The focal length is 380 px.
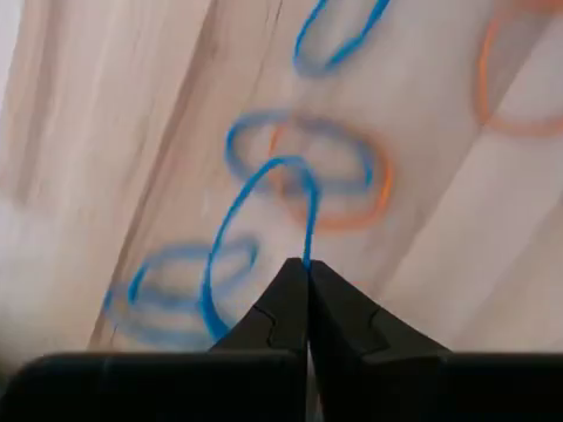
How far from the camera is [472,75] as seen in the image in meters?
0.167

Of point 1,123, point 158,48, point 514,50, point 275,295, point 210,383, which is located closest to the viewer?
point 210,383

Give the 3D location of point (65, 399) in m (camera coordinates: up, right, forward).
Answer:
(-0.018, -0.020, 0.035)

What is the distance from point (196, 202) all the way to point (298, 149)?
2.38 inches

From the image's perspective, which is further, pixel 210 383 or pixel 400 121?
pixel 400 121

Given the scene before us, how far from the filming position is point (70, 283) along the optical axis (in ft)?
0.731

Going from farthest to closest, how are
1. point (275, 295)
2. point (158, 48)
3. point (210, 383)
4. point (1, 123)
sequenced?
point (1, 123) > point (158, 48) > point (275, 295) > point (210, 383)

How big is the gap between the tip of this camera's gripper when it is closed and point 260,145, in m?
0.095

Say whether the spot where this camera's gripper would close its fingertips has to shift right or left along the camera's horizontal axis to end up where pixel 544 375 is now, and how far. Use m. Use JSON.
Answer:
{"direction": "right", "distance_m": 0.017}

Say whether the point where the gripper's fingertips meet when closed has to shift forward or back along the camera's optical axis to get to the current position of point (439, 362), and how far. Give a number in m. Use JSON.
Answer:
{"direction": "back", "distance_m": 0.072}

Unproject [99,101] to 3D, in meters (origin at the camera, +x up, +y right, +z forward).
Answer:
(0.057, -0.095, 0.194)

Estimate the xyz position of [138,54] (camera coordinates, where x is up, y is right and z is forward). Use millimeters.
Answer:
(77, -71, 185)

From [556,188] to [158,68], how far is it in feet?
0.636

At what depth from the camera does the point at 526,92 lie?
16.5 centimetres

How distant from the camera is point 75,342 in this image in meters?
0.233

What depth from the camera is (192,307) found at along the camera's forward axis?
0.215 metres

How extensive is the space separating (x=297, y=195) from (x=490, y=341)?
0.123 metres

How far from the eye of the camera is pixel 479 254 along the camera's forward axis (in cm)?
18.4

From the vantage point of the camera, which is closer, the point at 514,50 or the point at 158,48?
the point at 514,50

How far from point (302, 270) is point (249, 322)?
3.1 cm

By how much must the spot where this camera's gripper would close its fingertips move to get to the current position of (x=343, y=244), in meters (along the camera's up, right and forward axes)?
(0.003, 0.024, 0.084)

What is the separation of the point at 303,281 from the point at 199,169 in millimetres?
122

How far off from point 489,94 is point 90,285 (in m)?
0.232

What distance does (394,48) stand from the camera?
0.553 ft

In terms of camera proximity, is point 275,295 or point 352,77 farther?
point 352,77

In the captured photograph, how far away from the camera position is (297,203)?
0.192m

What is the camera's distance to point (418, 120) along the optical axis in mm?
174
